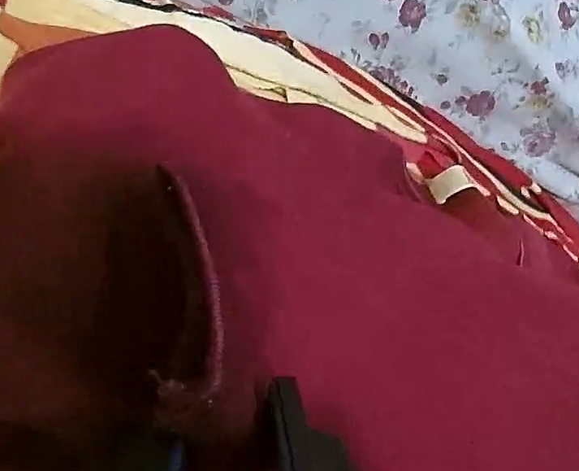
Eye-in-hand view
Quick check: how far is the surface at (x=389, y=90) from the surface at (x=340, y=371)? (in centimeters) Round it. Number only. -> 24
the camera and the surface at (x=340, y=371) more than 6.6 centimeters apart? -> Yes.
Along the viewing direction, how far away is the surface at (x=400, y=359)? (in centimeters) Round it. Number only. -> 16
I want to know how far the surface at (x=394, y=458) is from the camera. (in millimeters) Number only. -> 144
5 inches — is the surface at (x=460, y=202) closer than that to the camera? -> No.
